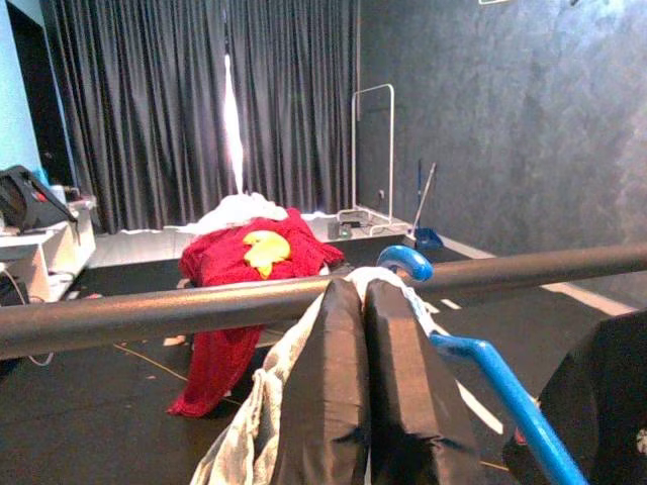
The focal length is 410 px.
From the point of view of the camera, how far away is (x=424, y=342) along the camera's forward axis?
0.237ft

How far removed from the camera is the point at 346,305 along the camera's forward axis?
8.1cm

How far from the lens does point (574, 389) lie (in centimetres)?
57.7

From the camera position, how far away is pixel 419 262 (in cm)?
10.9

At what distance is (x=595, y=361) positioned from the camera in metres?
0.56

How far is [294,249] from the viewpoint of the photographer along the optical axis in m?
1.52

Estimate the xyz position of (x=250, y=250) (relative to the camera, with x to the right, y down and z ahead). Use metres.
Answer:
(-0.280, 0.018, 1.487)

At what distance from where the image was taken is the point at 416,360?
2.69 inches

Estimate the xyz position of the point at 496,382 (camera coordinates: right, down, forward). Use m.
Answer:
(0.037, 0.030, 0.090)

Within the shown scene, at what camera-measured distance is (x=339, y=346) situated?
69mm

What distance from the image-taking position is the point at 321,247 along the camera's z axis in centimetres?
161.1
